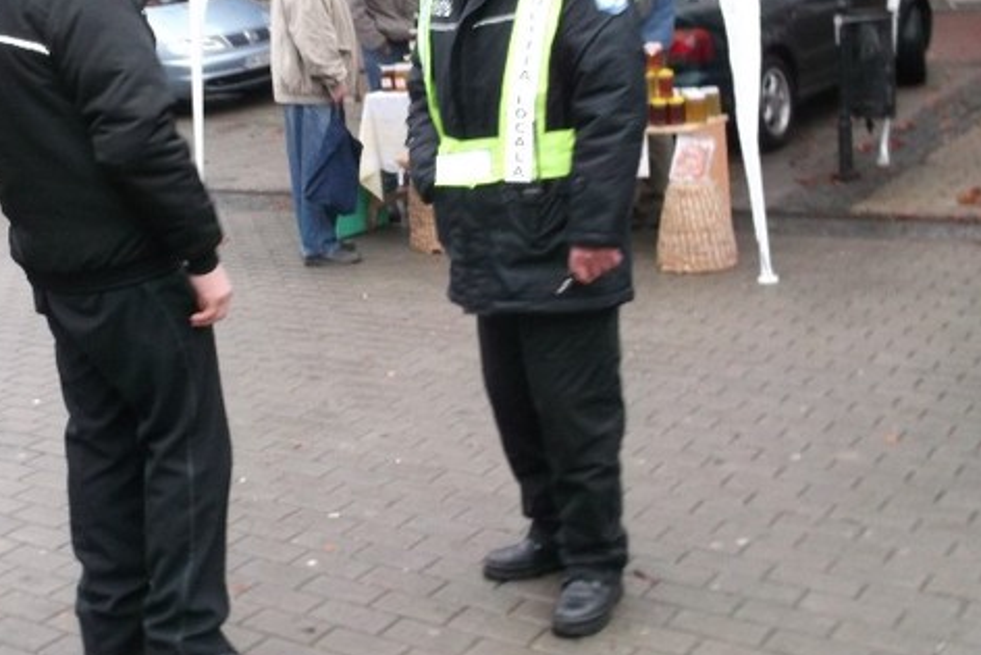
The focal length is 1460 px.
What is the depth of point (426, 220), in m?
8.195
